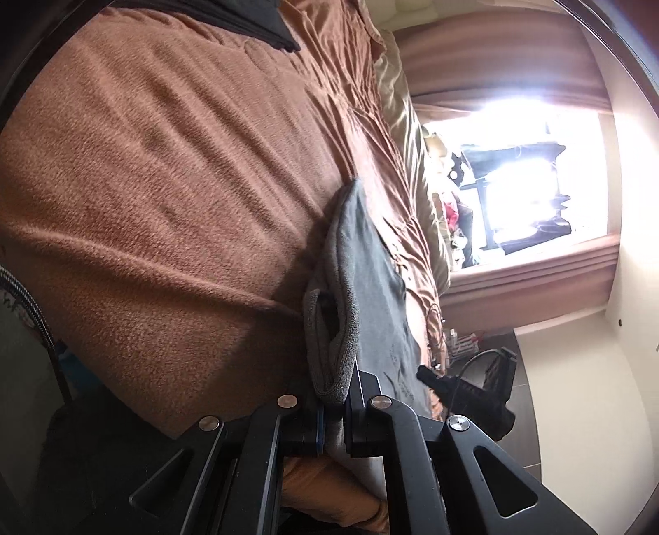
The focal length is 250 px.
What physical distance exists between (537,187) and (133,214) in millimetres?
2788

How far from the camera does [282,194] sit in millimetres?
185

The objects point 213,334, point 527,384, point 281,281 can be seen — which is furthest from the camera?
point 527,384

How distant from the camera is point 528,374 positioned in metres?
1.519

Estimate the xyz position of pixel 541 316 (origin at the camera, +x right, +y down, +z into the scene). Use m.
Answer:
(1.958, 0.299, 1.722)

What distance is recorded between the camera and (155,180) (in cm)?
8.2

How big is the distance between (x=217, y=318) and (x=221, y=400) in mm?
38

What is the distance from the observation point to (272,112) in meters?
0.187

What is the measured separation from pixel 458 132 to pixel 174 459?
8.001 ft

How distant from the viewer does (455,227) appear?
1839mm

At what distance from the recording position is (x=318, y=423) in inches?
2.89

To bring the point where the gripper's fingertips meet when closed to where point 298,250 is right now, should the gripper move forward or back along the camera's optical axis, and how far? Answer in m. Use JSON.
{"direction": "forward", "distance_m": 0.056}

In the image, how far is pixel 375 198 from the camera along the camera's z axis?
555mm

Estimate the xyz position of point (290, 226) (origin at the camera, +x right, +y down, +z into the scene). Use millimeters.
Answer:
(-29, -43, 182)

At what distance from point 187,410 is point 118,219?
0.262 feet

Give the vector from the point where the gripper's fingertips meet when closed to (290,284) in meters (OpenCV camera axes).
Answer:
(-0.027, -0.034, 0.039)

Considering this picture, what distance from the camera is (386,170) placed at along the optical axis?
0.704 m

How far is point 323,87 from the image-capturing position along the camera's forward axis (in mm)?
361

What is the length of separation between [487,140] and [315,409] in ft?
7.857

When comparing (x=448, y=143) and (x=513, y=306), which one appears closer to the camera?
(x=448, y=143)

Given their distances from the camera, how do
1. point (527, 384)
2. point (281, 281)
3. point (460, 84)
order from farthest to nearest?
point (527, 384)
point (460, 84)
point (281, 281)

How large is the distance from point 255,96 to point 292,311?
7.25 inches

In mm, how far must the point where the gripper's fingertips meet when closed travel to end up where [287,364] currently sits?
34

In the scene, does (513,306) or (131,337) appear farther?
(513,306)

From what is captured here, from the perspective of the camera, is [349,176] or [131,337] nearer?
[131,337]

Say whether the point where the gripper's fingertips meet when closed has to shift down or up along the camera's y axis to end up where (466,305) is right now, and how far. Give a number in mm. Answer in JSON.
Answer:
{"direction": "down", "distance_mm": 139}

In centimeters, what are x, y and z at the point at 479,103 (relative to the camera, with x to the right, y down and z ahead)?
(94.2, -114.6, 108.0)
